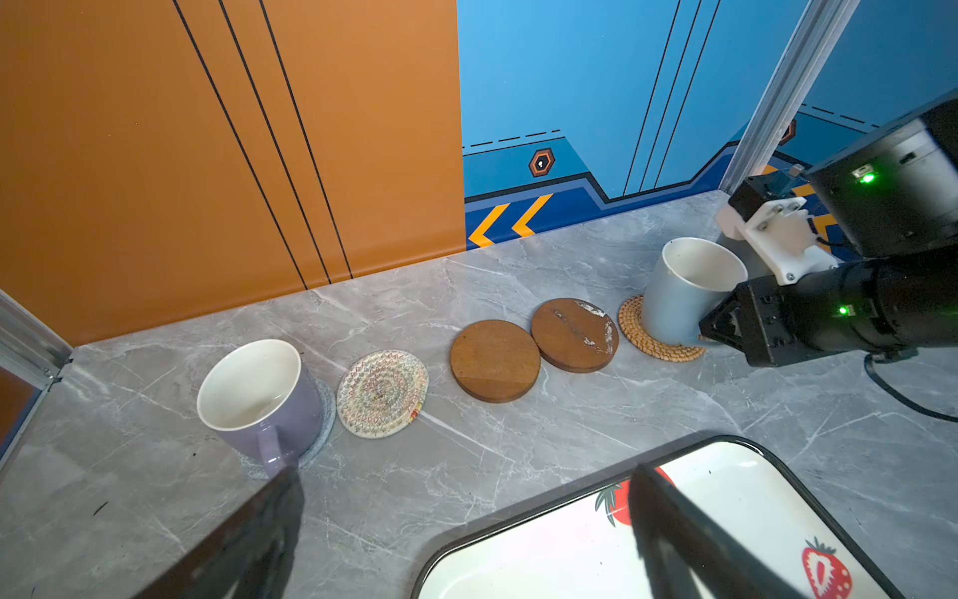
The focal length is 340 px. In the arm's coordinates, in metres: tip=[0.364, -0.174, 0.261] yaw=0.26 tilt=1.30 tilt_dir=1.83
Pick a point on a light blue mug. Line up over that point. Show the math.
Light blue mug: pixel (700, 271)
Where the gripper would land: below the picture
Offset right in the picture ≈ 0.285 m
Offset up in the picture ≈ 0.276 m
Picture right, in the arm's axes = (cos(yaw), sin(yaw)) = (cos(0.26), sin(0.26)) = (0.966, 0.257)
Picture up, in the arm's axes = (-sin(yaw), cos(yaw)) = (-0.257, 0.966)
Move = offset right * picture right + offset up * picture up = 0.285 * (0.966, 0.257) + 0.276 * (-0.257, 0.966) = (0.204, 0.340) m
Goal = tip + move = (0.364, -0.174) + (0.204, 0.340) = (0.568, 0.166) m
Distance to move = sqrt(0.204^2 + 0.340^2) = 0.397 m
Already lined up (within 0.02 m)? 0.397 >= 0.02, so no
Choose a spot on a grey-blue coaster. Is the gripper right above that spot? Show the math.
Grey-blue coaster: pixel (307, 458)
Where the gripper would land: below the picture
Offset right in the picture ≈ -0.161 m
Offset up in the picture ≈ 0.114 m
Picture right, in the arm's axes = (cos(yaw), sin(yaw)) = (cos(0.26), sin(0.26)) = (0.966, 0.257)
Picture up, in the arm's axes = (-sin(yaw), cos(yaw)) = (-0.257, 0.966)
Move = offset right * picture right + offset up * picture up = -0.161 * (0.966, 0.257) + 0.114 * (-0.257, 0.966) = (-0.185, 0.069) m
Goal = tip + move = (0.364, -0.174) + (-0.185, 0.069) = (0.179, -0.105) m
Distance to move = sqrt((-0.185)^2 + 0.069^2) = 0.197 m
Lined up (within 0.02 m)? 0.197 >= 0.02, so no
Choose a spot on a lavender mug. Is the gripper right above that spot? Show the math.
Lavender mug: pixel (257, 400)
Where the gripper would land: below the picture
Offset right in the picture ≈ -0.219 m
Offset up in the picture ≈ 0.160 m
Picture right, in the arm's axes = (cos(yaw), sin(yaw)) = (cos(0.26), sin(0.26)) = (0.966, 0.257)
Picture up, in the arm's axes = (-sin(yaw), cos(yaw)) = (-0.257, 0.966)
Move = offset right * picture right + offset up * picture up = -0.219 * (0.966, 0.257) + 0.160 * (-0.257, 0.966) = (-0.253, 0.098) m
Goal = tip + move = (0.364, -0.174) + (-0.253, 0.098) = (0.111, -0.076) m
Distance to move = sqrt((-0.253)^2 + 0.098^2) = 0.271 m
Lined up (within 0.02 m)? 0.271 >= 0.02, so no
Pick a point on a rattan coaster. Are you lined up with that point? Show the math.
Rattan coaster: pixel (380, 396)
Where the gripper would land: below the picture
Offset right in the picture ≈ -0.097 m
Offset up in the picture ≈ 0.177 m
Picture right, in the arm's axes = (cos(yaw), sin(yaw)) = (cos(0.26), sin(0.26)) = (0.966, 0.257)
Picture up, in the arm's axes = (-sin(yaw), cos(yaw)) = (-0.257, 0.966)
Move = offset right * picture right + offset up * picture up = -0.097 * (0.966, 0.257) + 0.177 * (-0.257, 0.966) = (-0.139, 0.146) m
Goal = tip + move = (0.364, -0.174) + (-0.139, 0.146) = (0.225, -0.028) m
Distance to move = sqrt((-0.139)^2 + 0.146^2) = 0.202 m
Lined up (within 0.02 m)? 0.202 >= 0.02, so no
